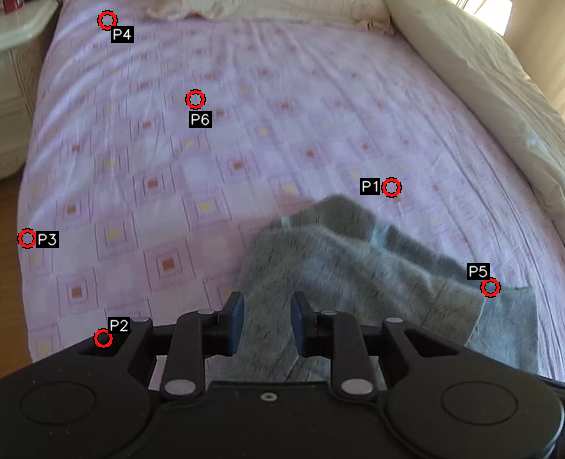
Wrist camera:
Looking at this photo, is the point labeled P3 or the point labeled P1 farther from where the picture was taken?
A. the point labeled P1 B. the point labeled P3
A

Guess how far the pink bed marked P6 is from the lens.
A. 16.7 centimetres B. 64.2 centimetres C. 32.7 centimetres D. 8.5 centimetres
C

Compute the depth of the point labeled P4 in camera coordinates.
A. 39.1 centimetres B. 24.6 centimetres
A

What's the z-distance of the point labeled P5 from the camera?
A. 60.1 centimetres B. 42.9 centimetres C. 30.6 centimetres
C

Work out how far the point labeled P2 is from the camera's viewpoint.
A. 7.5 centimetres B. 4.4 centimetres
A

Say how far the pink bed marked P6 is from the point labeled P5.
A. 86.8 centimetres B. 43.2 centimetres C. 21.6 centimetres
B

